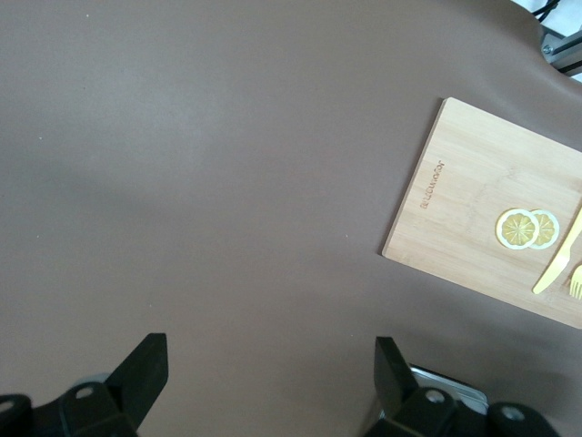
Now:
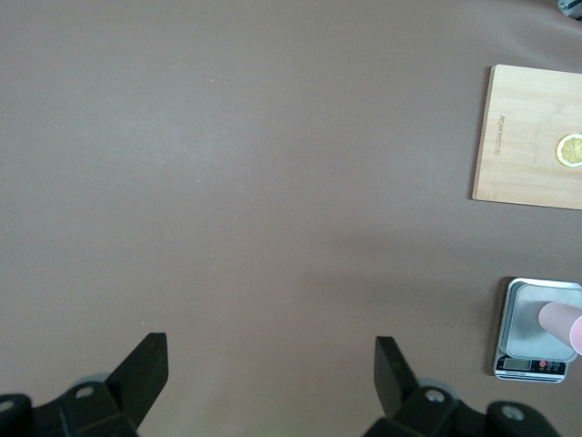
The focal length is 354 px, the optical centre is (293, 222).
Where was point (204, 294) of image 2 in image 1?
[14, 281]
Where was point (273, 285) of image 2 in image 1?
[105, 293]
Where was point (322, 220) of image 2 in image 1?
[186, 230]
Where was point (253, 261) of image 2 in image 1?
[87, 257]
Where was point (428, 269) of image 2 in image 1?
[305, 325]
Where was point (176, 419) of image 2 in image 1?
out of view
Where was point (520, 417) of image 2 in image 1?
on the gripper
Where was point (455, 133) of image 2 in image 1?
[379, 167]
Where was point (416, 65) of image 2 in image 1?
[352, 70]
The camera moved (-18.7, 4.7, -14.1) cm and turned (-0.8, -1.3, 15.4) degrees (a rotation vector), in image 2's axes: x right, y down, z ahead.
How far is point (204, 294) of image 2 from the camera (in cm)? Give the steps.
In image 1: (14, 281)
Lens distortion: small
With the camera's turn undone = (14, 281) rotated by (0.8, 1.3, -15.4) degrees = (52, 344)
Shift in x = 52 − 204 = -152 px
Pixels from centre = 52 − 293 = -241 px
Depth = (focal length × move right − pixels from centre × move ahead) / shift = (354 × (-18.7) − (-241) × (-14.1)) / (-152) = (-6619.8 − 3398.1) / (-152) = -10017.9 / (-152) = 65.9 cm
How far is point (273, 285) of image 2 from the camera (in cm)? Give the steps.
In image 1: (105, 293)
Lens distortion: small
With the camera's turn undone = (105, 293) rotated by (0.8, 1.3, -15.4) degrees = (140, 333)
Shift in x = 140 − 273 = -133 px
Pixels from centre = 140 − 293 = -153 px
Depth = (focal length × move right − pixels from centre × move ahead) / shift = (354 × (-18.7) − (-153) × (-14.1)) / (-133) = (-6619.8 − 2157.3) / (-133) = -8777.1 / (-133) = 66.0 cm
